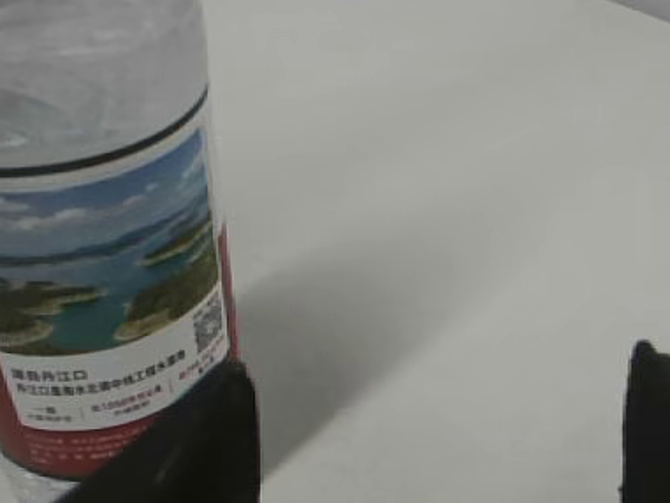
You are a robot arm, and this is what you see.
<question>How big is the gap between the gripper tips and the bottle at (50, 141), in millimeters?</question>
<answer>86 millimetres.</answer>
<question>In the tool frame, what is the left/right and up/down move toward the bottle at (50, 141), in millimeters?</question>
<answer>Left 67 millimetres and up 25 millimetres.</answer>
